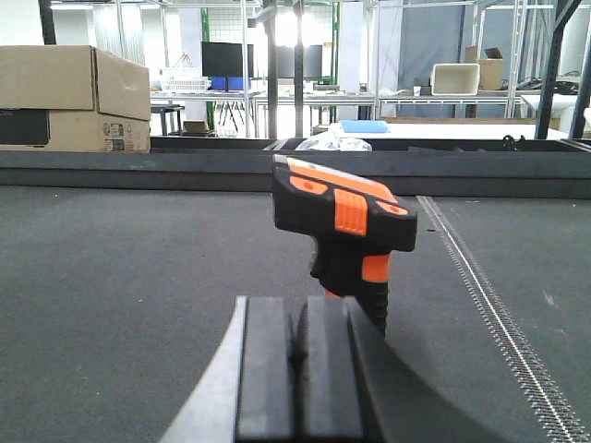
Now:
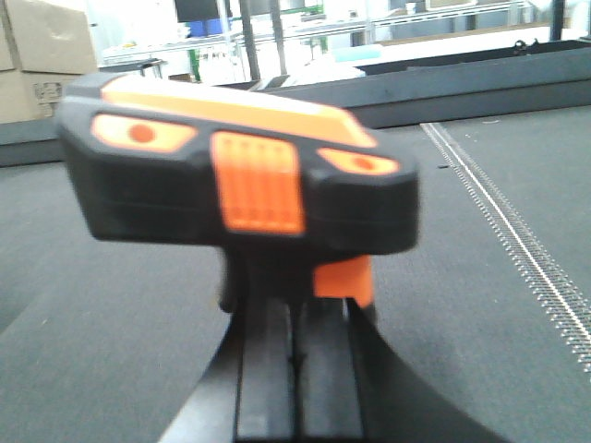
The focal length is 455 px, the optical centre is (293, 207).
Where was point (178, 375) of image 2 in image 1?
hidden
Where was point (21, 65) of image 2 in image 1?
[99, 108]
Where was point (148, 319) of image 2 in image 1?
[217, 306]
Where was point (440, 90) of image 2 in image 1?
[435, 172]
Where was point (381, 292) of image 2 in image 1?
hidden
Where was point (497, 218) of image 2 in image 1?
[465, 269]
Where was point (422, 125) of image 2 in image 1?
[417, 197]
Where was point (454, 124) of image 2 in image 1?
[443, 199]
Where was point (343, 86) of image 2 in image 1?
[356, 158]
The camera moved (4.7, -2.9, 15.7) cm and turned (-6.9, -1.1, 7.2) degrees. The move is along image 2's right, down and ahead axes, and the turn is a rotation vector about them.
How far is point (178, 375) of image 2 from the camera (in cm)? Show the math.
Match in image 1: hidden, so can't triangulate
Depth by eye ≈ 28.5 cm
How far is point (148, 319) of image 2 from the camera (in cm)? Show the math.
Match in image 1: (217, 306)
Lens distortion: small
Without the rotation = (217, 306) rotated by (6.9, 1.1, -7.2) degrees = (237, 258)
Parallax in x = 237 - 148 = 89 px
Pixels from centre = 237 - 293 = -56 px
Depth = (focal length × move right - pixels from centre × move ahead) / parallax = (455 × 4.7 - (-56) × 15.7) / 89 = (2138.5 - (-879.2)) / 89 = 3017.7 / 89 = 33.9 cm
